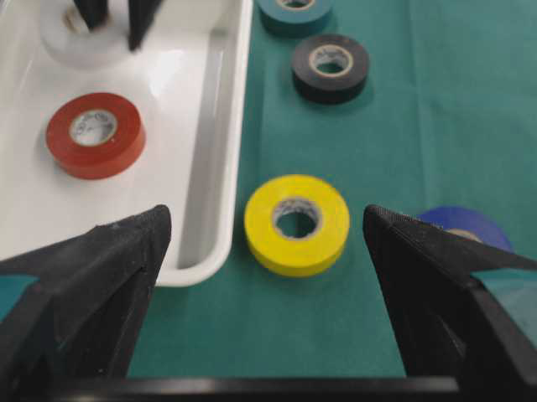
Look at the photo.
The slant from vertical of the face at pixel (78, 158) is 81°.
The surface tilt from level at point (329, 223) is 4°.
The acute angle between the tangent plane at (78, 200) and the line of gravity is 90°.
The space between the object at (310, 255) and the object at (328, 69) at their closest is 3 inches.
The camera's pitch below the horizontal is 59°.
